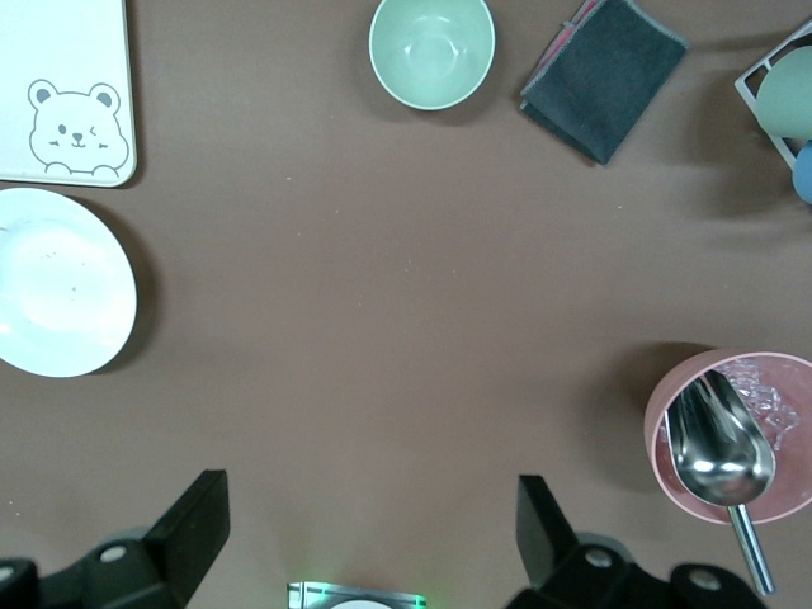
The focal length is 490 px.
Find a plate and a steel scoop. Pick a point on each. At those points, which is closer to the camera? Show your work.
Plate: pixel (69, 298), depth ≈ 60.4 cm
Steel scoop: pixel (723, 457), depth ≈ 53.1 cm
Compare the depths: 53.1 < 60.4
Answer: steel scoop
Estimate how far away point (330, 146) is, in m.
0.546
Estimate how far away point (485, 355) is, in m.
0.594
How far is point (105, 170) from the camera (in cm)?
56.3
